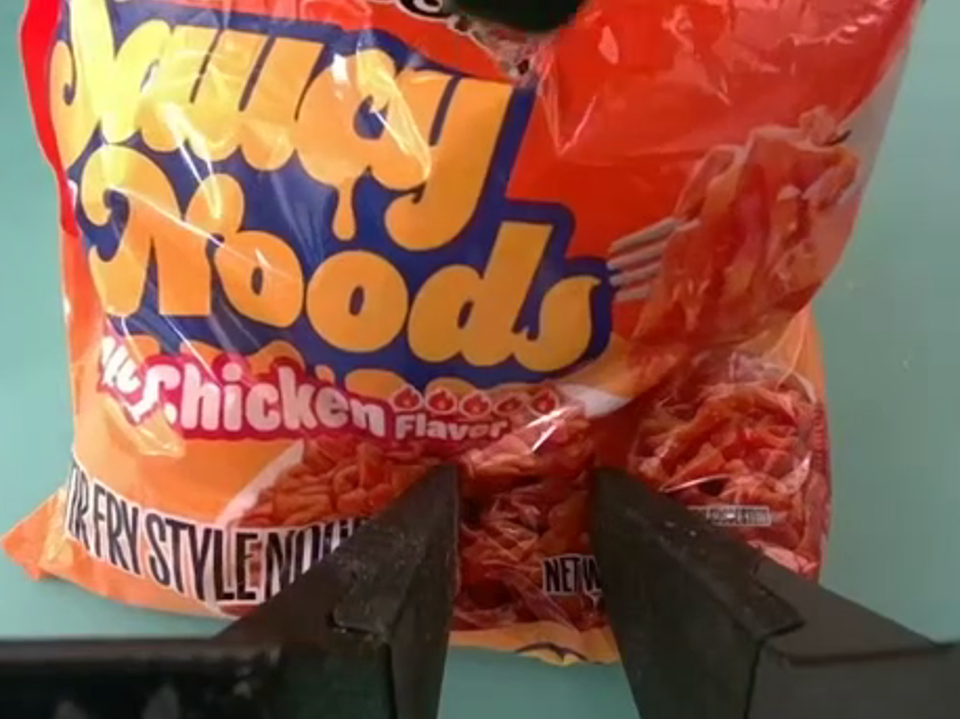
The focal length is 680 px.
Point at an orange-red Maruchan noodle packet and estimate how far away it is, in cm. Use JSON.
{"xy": [455, 240], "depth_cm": 8.8}
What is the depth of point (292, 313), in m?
0.094
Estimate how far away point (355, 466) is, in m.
0.102
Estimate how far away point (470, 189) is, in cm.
8.5
